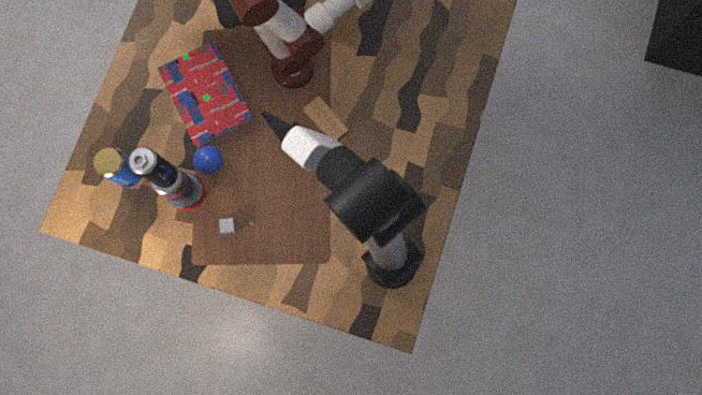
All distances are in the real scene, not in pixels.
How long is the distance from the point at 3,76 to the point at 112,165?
1.245 metres

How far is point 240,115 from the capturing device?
1.512 m

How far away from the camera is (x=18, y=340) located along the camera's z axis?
216.5 centimetres

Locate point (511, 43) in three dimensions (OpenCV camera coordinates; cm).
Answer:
(56.8, -54.6, 227.0)

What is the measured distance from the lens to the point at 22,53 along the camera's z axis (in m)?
2.364

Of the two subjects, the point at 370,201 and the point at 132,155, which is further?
the point at 132,155

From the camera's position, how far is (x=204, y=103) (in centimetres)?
152.2

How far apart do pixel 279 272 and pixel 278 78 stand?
446 millimetres

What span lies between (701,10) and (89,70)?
2.015 metres

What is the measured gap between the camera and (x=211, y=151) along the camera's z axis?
146.3cm

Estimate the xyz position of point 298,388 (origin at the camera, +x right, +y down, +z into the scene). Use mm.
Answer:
(-165, 605, 2086)

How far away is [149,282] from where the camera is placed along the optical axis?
217.8cm

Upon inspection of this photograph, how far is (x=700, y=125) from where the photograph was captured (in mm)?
2175

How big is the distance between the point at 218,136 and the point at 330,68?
12.20 inches

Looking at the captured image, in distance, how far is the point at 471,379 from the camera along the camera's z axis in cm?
206.0

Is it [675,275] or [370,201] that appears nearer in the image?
[370,201]

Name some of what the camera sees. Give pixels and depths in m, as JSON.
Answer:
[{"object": "book", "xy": [205, 94], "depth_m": 1.526}, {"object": "ball", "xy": [208, 160], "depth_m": 1.456}, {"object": "block", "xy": [325, 119], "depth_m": 1.498}, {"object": "can", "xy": [115, 167], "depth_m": 1.404}]
